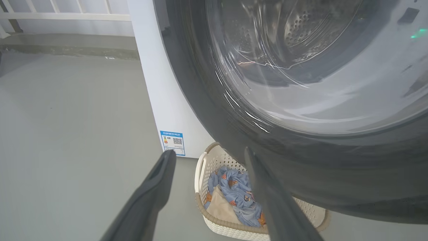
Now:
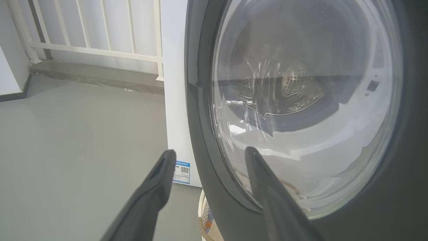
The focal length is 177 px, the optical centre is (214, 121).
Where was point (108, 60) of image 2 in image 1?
[83, 26]
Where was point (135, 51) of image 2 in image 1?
[110, 10]
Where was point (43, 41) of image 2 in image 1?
[6, 11]
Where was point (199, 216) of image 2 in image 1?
[197, 192]
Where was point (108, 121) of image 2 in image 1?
[90, 95]
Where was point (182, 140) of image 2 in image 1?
[169, 109]
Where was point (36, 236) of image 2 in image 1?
[24, 225]
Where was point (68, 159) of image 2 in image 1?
[51, 140]
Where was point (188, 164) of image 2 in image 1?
[180, 134]
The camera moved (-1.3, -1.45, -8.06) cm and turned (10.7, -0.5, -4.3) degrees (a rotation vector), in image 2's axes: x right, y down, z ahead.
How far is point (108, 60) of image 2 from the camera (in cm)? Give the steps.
Same point in image 1: (83, 26)
Lens distortion: too large to triangulate
Estimated depth: about 133.9 cm
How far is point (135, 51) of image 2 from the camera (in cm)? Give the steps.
Same point in image 1: (110, 10)
Lens distortion: too large to triangulate
Estimated depth: about 121.2 cm
